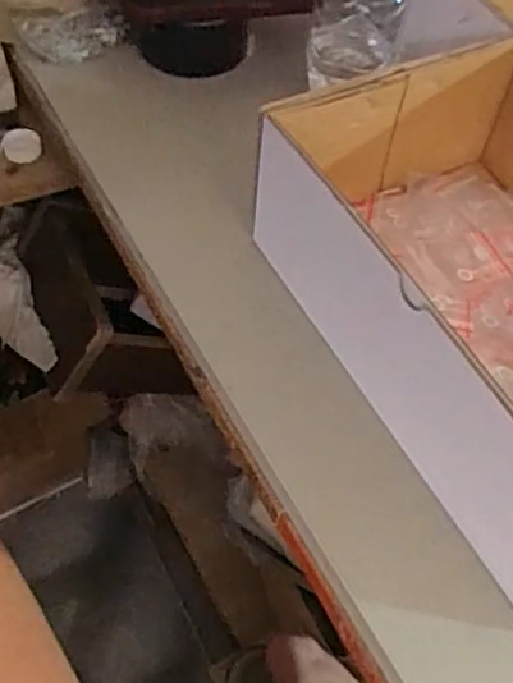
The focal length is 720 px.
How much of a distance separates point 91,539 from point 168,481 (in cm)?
16.7

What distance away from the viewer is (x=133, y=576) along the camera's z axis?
43.32 inches

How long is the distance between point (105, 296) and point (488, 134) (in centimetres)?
51.4

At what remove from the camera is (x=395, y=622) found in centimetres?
34.8

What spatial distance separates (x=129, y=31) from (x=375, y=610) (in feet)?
1.623

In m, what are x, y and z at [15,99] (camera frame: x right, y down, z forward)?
(-0.219, -0.220, 0.647)

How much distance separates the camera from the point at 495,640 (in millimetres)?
345

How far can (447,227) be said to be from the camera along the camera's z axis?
475 mm

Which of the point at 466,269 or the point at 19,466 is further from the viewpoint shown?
the point at 19,466

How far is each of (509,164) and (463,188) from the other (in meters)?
0.034

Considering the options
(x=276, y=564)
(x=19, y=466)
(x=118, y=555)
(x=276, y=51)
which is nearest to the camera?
(x=276, y=51)

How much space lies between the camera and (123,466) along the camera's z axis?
1.100 metres

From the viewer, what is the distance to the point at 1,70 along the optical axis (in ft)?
2.082

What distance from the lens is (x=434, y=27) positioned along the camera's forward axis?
0.533 meters

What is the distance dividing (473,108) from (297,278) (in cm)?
16.5

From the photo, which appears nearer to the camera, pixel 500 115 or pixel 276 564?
pixel 500 115

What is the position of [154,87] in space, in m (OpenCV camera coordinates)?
(-0.082, -0.203, 0.574)

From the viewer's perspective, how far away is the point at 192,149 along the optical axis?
1.829ft

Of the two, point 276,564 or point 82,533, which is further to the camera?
point 82,533

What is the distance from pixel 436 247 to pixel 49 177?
1.114 feet

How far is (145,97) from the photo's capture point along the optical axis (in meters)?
0.569

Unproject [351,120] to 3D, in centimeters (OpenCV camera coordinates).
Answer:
(5.7, -13.4, 44.1)

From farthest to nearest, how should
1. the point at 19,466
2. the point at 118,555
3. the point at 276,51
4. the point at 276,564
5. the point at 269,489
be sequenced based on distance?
the point at 118,555 → the point at 19,466 → the point at 276,564 → the point at 276,51 → the point at 269,489
